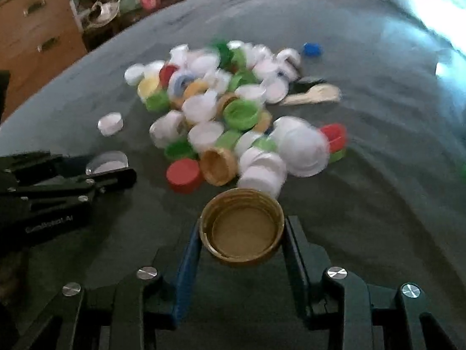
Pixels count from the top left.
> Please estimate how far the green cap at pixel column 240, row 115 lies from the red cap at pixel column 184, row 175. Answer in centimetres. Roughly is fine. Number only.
7
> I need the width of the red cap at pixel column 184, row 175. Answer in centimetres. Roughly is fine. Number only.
3
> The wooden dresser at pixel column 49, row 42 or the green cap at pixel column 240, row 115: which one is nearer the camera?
green cap
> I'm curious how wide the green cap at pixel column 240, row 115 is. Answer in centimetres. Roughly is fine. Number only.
3
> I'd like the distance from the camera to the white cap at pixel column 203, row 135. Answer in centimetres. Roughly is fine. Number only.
20
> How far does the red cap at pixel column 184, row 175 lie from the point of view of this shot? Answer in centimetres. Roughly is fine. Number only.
19
